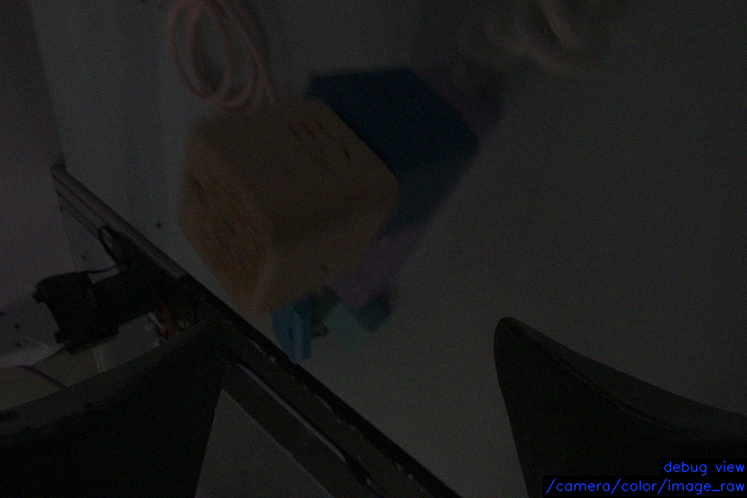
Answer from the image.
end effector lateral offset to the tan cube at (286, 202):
2.2 cm left
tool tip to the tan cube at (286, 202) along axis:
2.9 cm
